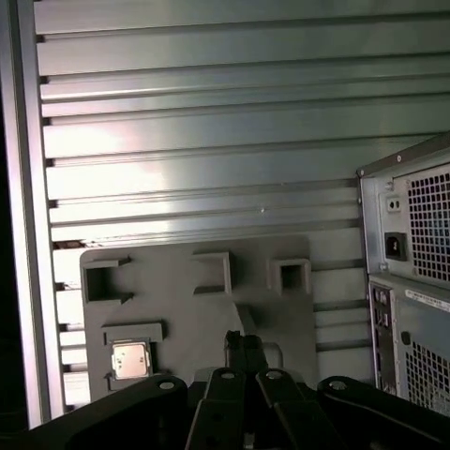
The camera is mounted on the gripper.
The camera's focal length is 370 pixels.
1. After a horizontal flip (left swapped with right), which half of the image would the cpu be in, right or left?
right
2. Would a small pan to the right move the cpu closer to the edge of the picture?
yes
